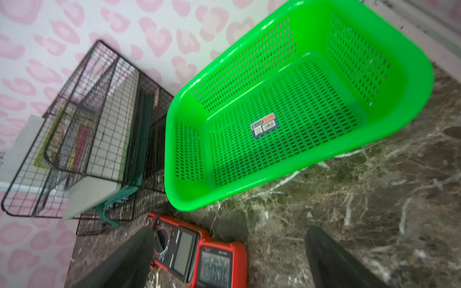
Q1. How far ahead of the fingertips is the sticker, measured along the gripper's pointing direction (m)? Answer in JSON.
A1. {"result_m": 0.252}

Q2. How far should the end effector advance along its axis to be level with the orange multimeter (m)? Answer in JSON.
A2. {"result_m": 0.089}

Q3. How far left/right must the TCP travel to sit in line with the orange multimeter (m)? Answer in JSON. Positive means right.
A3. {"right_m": -0.035}

